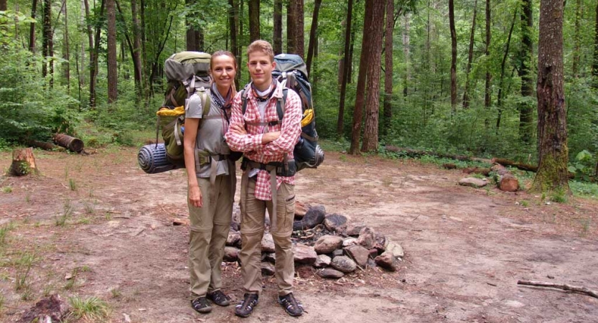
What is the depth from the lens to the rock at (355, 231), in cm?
521.1
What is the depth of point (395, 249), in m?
5.027
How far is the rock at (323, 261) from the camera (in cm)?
443.8
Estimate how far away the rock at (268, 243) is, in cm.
447.9
